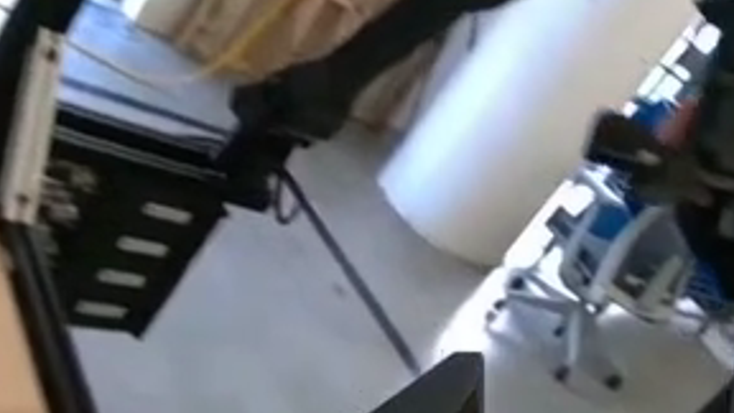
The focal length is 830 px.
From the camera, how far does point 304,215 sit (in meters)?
3.195

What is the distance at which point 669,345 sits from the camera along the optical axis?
4384mm

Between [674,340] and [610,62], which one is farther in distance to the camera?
[674,340]

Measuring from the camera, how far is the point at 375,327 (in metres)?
2.801

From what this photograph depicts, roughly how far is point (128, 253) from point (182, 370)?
4.133 feet

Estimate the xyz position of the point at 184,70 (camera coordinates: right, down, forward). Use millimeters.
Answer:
(-726, -558, 3648)

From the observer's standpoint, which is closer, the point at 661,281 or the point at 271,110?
the point at 271,110

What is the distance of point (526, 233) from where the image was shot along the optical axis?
12.420ft

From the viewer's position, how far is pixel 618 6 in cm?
325.4

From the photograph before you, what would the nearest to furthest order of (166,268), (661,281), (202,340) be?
(166,268), (202,340), (661,281)

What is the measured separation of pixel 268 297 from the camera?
8.415 ft

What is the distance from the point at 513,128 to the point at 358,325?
122.3 cm

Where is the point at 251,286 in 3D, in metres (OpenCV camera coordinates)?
(-0.331, 0.242, 2.563)

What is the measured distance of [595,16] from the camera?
3284 mm

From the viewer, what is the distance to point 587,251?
3348 mm

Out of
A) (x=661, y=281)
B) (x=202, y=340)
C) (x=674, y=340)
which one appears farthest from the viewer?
(x=674, y=340)

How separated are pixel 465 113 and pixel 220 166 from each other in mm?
2745

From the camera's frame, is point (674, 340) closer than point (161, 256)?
No

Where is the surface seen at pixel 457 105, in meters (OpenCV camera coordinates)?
(0.401, -0.434, 3.597)

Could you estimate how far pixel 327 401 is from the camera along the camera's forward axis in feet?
7.516

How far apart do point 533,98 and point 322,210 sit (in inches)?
39.00

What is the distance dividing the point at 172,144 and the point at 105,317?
0.191 meters

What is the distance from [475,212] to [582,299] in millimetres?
608
